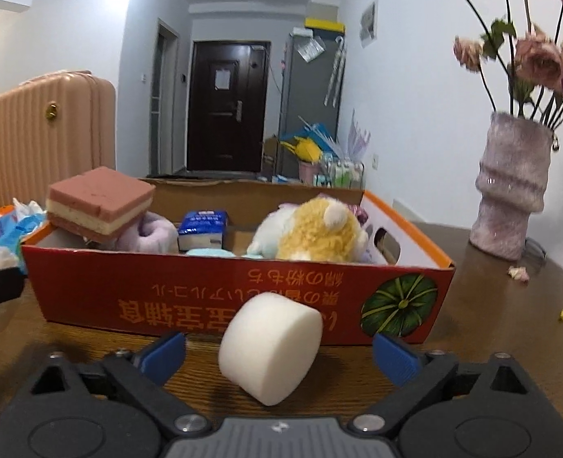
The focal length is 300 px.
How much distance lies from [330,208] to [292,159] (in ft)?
9.26

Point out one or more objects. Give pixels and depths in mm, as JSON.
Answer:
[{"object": "plush toy", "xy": [313, 233], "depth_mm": 223}, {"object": "wooden table", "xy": [526, 334], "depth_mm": 230}, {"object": "white foam cylinder", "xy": [270, 347], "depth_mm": 135}, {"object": "purple scrunchie", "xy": [153, 233], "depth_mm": 251}, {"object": "blue tissue pack", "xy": [203, 229], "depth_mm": 343}]

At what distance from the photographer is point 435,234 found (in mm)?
496

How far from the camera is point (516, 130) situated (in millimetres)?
359

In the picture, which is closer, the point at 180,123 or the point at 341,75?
the point at 341,75

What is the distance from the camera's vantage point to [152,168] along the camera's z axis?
3.48 m

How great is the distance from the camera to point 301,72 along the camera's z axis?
269.5 cm

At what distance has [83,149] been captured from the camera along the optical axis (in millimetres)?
376

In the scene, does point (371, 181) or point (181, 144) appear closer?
point (371, 181)

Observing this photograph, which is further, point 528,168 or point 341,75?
point 341,75

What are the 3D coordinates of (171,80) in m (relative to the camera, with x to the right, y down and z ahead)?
(-1.436, -2.008, 3.512)

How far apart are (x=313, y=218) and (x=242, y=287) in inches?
3.00

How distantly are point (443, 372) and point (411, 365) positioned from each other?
0.03m

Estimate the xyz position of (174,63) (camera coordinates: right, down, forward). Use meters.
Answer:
(-1.408, -2.238, 3.452)

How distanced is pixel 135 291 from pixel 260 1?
15.604ft

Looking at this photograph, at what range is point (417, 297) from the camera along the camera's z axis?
0.654 feet

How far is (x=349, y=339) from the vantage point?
0.21 metres

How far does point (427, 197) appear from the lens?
1.15 m
